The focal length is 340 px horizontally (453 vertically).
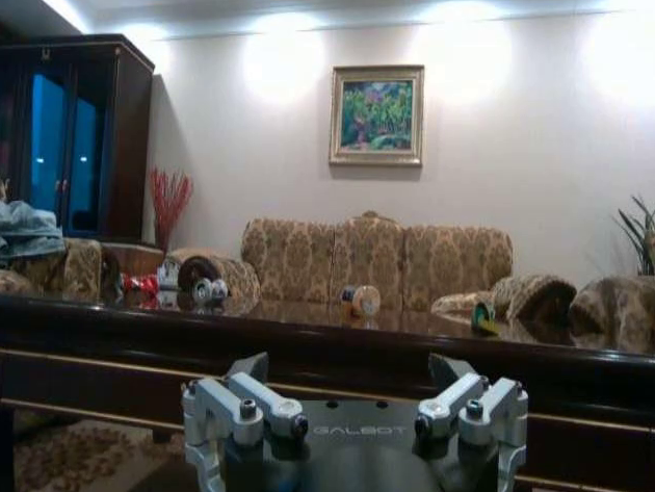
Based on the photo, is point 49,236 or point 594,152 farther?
point 594,152

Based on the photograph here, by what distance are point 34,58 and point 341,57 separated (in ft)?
8.76

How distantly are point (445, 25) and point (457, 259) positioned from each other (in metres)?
1.51

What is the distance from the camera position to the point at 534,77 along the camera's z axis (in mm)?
2612

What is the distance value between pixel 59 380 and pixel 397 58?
2.76 metres

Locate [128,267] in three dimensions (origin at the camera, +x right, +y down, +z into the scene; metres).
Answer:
(-1.308, 0.107, 2.210)

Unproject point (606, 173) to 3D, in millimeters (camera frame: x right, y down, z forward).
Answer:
(2075, -406, 2465)

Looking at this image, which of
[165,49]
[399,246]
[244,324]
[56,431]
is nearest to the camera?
[244,324]

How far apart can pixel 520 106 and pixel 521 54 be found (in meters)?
0.32

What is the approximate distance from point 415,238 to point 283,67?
1.65m

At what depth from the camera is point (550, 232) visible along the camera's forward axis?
2.50m

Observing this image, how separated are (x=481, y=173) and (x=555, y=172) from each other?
1.750ft

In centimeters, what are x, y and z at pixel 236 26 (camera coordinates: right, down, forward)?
(-83.9, -151.5, 311.5)

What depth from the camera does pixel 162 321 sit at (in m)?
0.72

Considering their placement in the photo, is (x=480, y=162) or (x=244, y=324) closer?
(x=244, y=324)

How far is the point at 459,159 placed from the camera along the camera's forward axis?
266.9 centimetres

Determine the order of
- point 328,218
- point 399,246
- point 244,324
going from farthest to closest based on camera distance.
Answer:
point 328,218, point 399,246, point 244,324

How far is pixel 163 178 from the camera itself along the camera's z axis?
2.93 metres

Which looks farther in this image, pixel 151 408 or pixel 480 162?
pixel 480 162

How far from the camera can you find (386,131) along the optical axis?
279.4cm

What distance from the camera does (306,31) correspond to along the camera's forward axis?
9.818 ft

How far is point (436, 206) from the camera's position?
2.67 meters

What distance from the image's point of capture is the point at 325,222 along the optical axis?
282.4 cm
